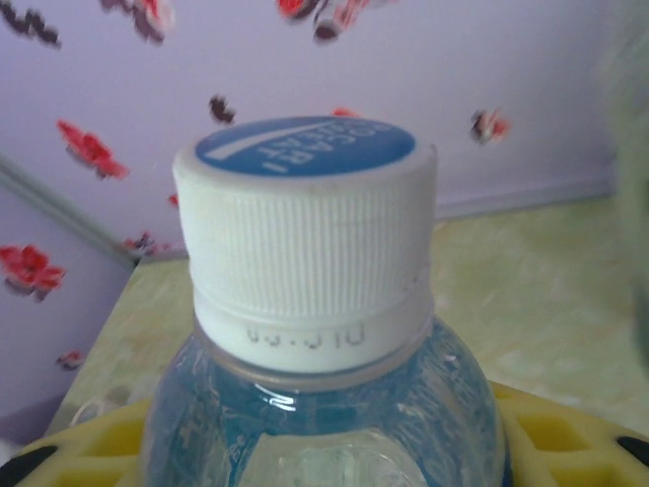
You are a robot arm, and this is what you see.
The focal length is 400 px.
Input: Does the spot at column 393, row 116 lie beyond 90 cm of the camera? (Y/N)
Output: N.
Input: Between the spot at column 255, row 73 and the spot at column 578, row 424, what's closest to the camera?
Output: The spot at column 578, row 424 is nearer.
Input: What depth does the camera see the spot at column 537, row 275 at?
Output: It's about 40.7 cm away.
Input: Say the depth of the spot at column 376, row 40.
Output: Around 38.0 cm.
